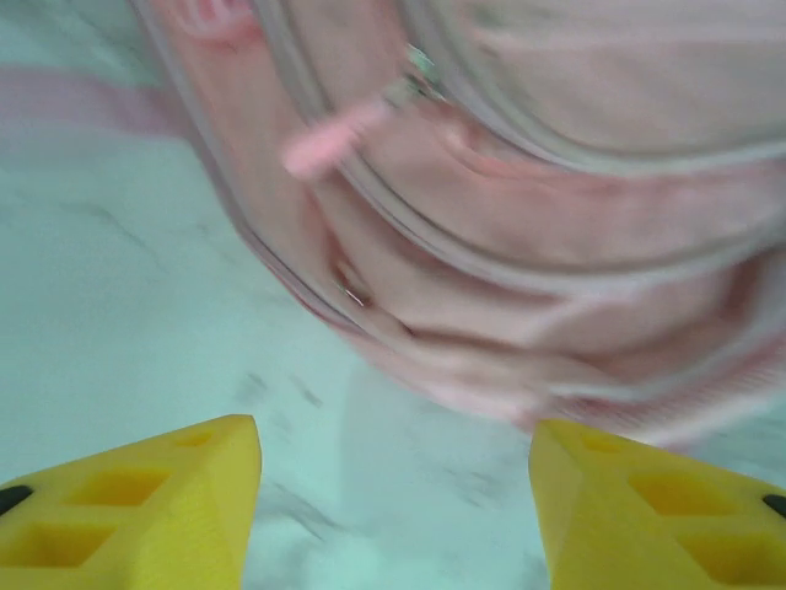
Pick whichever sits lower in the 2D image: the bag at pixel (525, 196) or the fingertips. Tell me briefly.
In the 2D image, the fingertips appear lower than the bag at pixel (525, 196).
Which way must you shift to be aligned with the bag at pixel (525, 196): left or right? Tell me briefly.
Right.
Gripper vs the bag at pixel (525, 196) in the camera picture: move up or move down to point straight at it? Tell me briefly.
The gripper should go up.
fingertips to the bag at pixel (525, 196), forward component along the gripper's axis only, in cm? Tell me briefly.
Still 7.1 cm.
